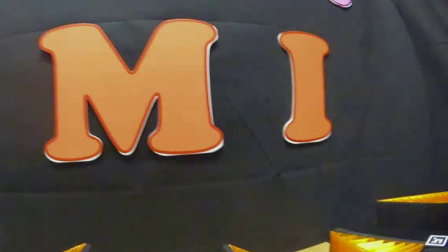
lens-to-pixel [74, 234] distance: 462 millimetres
depth order pixel [279, 76] vs pixel [84, 96] - farther: pixel [279, 76]
pixel [117, 201] z distance from camera: 495 millimetres
lens-to-pixel [158, 59] distance: 489 millimetres
3D dist pixel [343, 114] to pixel [117, 201]: 666 millimetres
d_depth(pixel [343, 114], pixel [6, 153]): 313 millimetres
distance pixel [158, 59] to pixel [279, 76]: 290 millimetres
line length pixel [84, 96] to pixel [6, 153]: 232 millimetres
